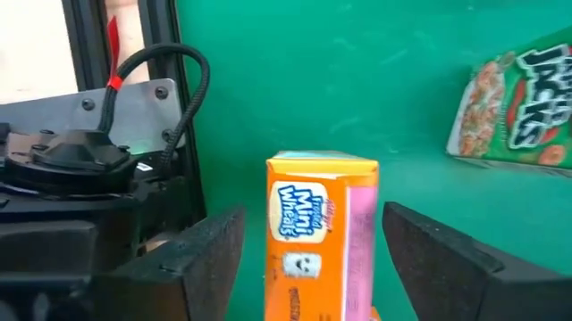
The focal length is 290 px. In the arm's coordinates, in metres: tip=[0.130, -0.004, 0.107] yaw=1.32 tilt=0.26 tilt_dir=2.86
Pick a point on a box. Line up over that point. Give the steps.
Box: at (323, 182)
Going straight down, the gripper lands at: (315, 213)
Offset right in the picture ≈ 0.002 m
Offset up in the picture ≈ 0.014 m
Picture right, in the arm's axes = (cos(yaw), sin(yaw)) = (cos(1.32), sin(1.32)) = (0.248, 0.969)
Picture up, in the arm's axes = (-sin(yaw), cos(yaw)) = (-0.969, 0.248)
Move = offset right × picture right + offset up × picture up = 0.002 × (0.248, 0.969) + 0.014 × (-0.969, 0.248) = (-0.013, 0.005) m
New position = tip + move = (0.130, -0.004) + (-0.013, 0.005) = (0.117, 0.001) m
Distance to move = √((-0.013)² + 0.005²) = 0.014 m
Lined up before the move (within 0.02 m)? 0.014 < 0.02, so yes
